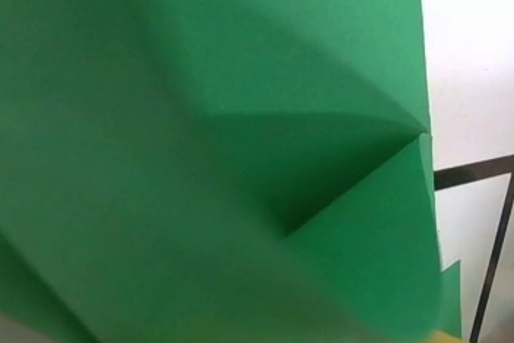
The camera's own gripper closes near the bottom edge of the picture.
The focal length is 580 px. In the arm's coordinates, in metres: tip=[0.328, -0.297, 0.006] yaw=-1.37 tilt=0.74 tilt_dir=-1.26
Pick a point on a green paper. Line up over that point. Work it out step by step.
Green paper: at (148, 120)
Spot straight below the gripper: (333, 331)
Gap right in the picture ≈ -0.027 m
Gap up in the picture ≈ 0.045 m
Picture right, in the arm's axes = (cos(yaw), sin(yaw)) = (cos(-1.37), sin(-1.37)) = (0.199, -0.980)
Picture up, in the arm's axes = (-sin(yaw), cos(yaw)) = (0.980, 0.199)
Move = gap right * picture right + gap up * picture up = -0.027 * (0.199, -0.980) + 0.045 * (0.980, 0.199) = (0.039, 0.035) m
Goal = tip + move = (0.328, -0.297) + (0.039, 0.035) = (0.367, -0.262) m
Length of the move = sqrt(0.039^2 + 0.035^2) = 0.052 m
Lined up to begin with (within 0.02 m)? 0.052 >= 0.02, so no
